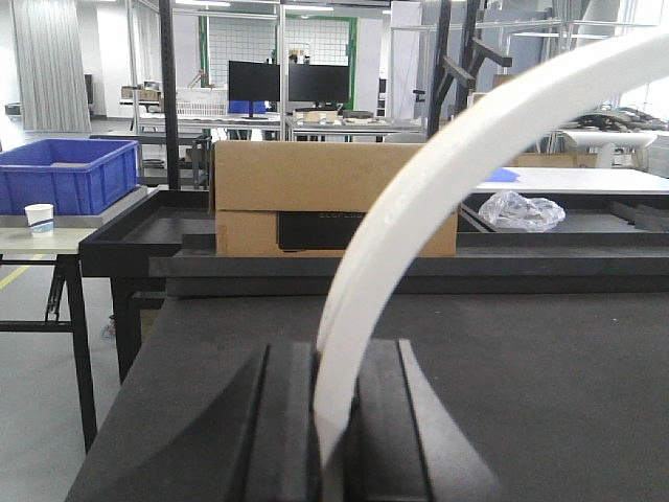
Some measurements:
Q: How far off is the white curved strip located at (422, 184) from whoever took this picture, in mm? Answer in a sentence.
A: In camera coordinates, the white curved strip located at (422, 184) has a depth of 80 mm.
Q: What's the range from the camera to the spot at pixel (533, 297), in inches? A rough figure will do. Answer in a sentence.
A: In camera coordinates, the spot at pixel (533, 297) has a depth of 39 in.
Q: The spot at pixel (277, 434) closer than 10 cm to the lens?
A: Yes
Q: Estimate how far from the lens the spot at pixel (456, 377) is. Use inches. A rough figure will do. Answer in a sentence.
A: The range from the camera to the spot at pixel (456, 377) is 29 in.
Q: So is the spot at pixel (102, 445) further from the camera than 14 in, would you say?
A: Yes
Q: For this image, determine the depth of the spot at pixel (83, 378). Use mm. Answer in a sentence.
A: The spot at pixel (83, 378) has a depth from the camera of 1402 mm.
